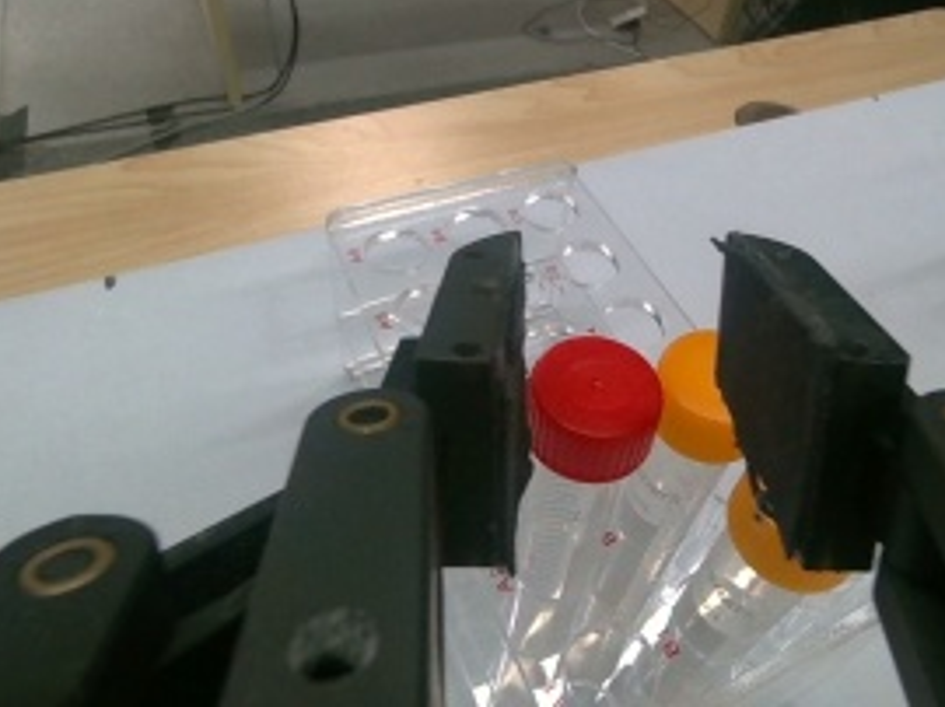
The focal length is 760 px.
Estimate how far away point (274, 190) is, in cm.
36.2
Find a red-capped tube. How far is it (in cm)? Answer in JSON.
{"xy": [596, 404], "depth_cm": 10.3}
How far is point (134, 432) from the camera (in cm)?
24.3
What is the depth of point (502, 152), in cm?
40.0
